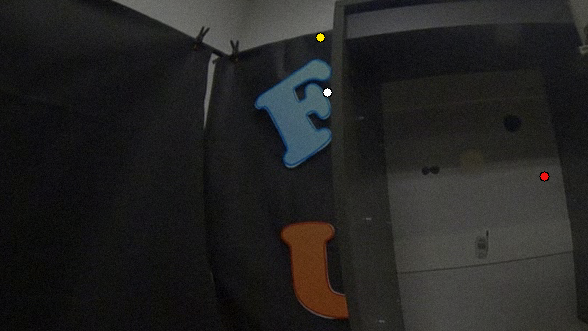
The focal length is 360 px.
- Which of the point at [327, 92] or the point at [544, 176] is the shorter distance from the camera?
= point at [544, 176]
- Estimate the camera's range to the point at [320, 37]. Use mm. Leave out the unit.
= 1189
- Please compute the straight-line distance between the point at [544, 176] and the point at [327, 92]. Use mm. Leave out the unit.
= 733
